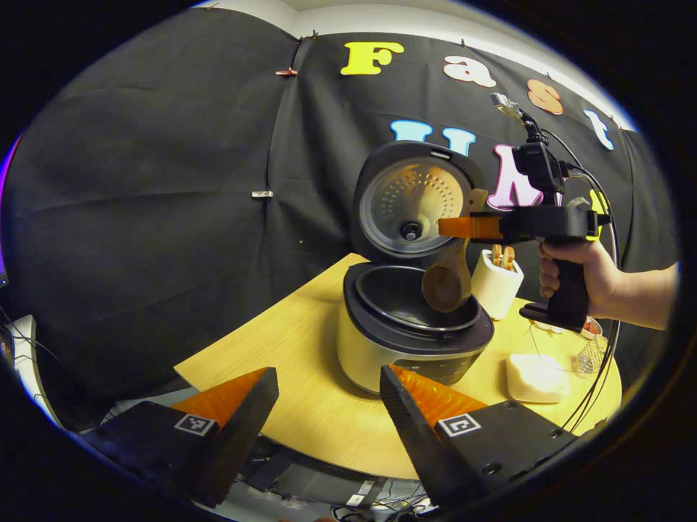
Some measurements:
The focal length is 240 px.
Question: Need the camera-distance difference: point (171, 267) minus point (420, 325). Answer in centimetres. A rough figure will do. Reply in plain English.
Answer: From the viewpoint, point (171, 267) is farther than point (420, 325) by approximately 34 cm.

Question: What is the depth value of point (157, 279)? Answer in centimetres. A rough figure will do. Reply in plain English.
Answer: From where the picture was taken, point (157, 279) is about 55 cm away.

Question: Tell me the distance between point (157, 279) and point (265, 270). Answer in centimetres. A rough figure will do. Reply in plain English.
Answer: Measured in 3D, the distance from point (157, 279) to point (265, 270) is 53 cm.

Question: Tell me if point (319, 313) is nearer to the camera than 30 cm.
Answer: No

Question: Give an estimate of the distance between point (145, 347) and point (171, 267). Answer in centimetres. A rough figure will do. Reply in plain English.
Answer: Measured in 3D, the distance from point (145, 347) to point (171, 267) is 35 cm.

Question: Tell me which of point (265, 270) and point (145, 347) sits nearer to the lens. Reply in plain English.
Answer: Of the two, point (265, 270) and point (145, 347), the one nearest the camera is point (145, 347).

